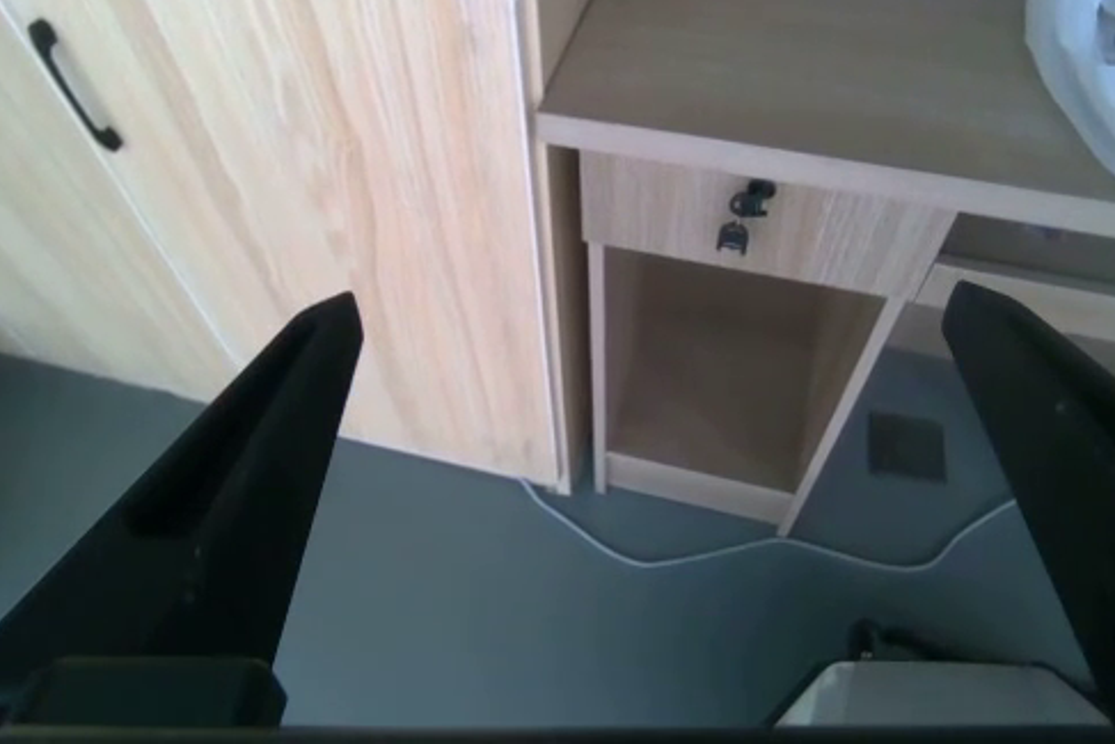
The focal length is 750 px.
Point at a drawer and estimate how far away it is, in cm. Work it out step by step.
Pixel: (836, 239)
Endpoints: (585, 197), (935, 255)
Apparent size = √((935 - 585)² + (255 - 197)²) = 355 px
True size ≈ 29.2 cm
Depth = focal length × true size / apparent size = 750 × 29.2 / 355 = 61.7 cm
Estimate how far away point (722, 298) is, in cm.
121.1
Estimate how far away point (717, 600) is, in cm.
105.9
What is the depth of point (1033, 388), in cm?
10.7
